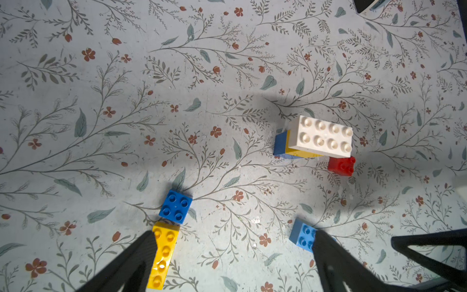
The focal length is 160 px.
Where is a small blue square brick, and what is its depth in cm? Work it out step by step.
Location: (174, 211)
Endpoints: (164, 202), (187, 212)
Span in pixels = √((187 − 164)² + (212 − 202)²) = 25 px
Actual span ≈ 3.1 cm
Depth = focal length × actual span / span in pixels = 160 × 3.1 / 25 = 19.8 cm
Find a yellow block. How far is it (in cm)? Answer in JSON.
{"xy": [166, 231], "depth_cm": 20.2}
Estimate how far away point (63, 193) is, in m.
0.20
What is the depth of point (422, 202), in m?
0.32
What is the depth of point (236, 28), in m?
0.28
